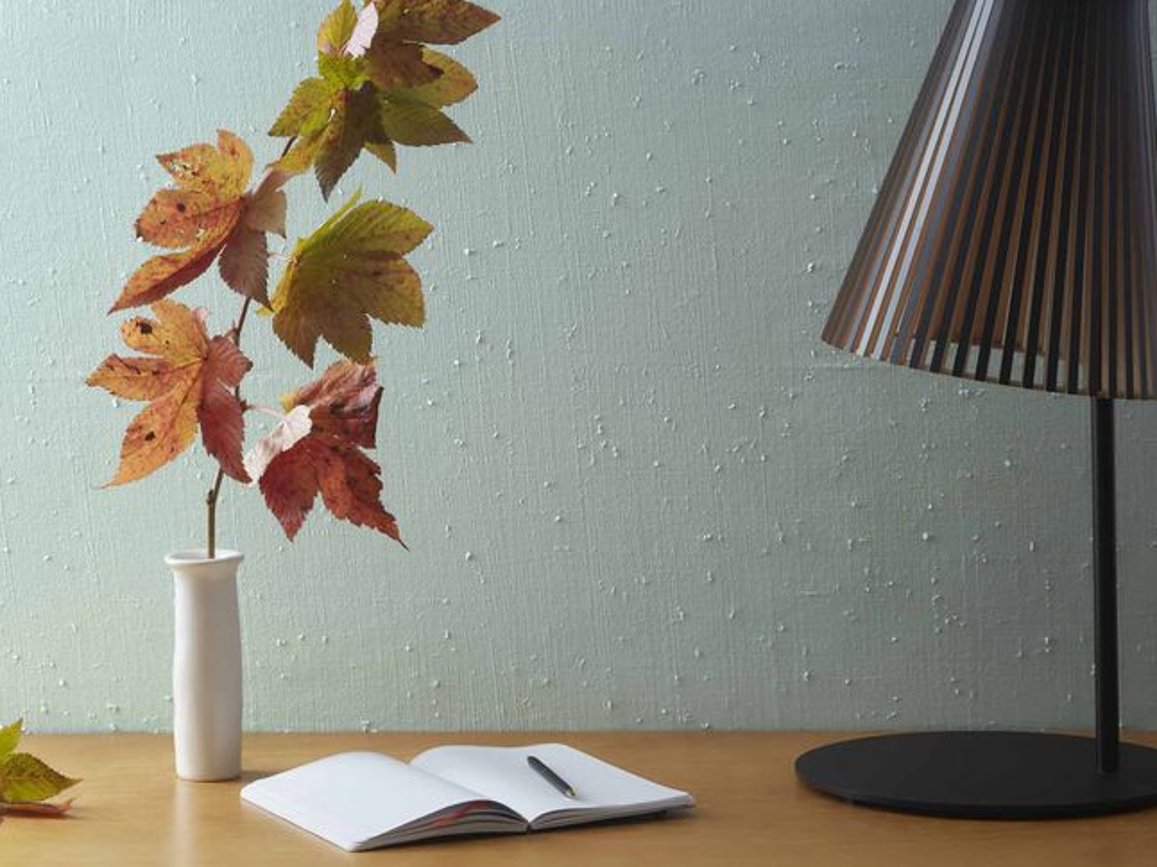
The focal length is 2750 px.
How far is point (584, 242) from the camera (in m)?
2.083
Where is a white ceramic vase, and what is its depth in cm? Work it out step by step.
Position in the image: (206, 665)
Endpoints: (203, 552), (208, 780)
Apparent size = √((208 - 203)² + (780 - 552)²) = 228 px
Real size ≈ 15.7 cm
Depth = focal length × real size / apparent size = 2750 × 15.7 / 228 = 189.4 cm
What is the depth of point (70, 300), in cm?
209.8
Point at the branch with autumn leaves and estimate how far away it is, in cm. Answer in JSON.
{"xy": [323, 264], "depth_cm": 184.9}
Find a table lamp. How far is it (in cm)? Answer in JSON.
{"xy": [1039, 208], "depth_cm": 175.9}
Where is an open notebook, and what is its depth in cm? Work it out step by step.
Position in the image: (454, 796)
Endpoints: (246, 799), (686, 792)
Apparent size = √((686 - 246)² + (799 - 792)²) = 440 px
Real size ≈ 29.3 cm
Depth = focal length × real size / apparent size = 2750 × 29.3 / 440 = 183.1 cm
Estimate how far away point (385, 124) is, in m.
1.869
